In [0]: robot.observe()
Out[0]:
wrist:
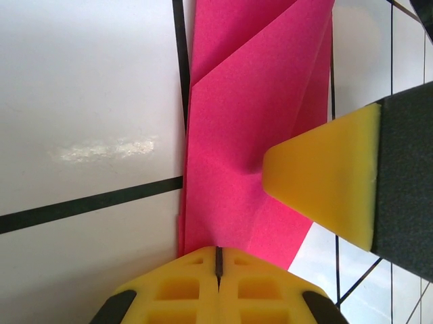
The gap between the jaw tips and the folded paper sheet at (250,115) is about 5.4 cm.
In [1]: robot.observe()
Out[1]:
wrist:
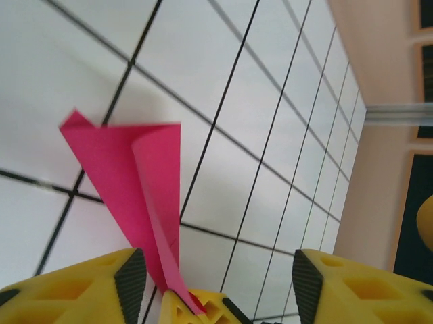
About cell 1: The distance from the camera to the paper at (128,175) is 19.6 cm.
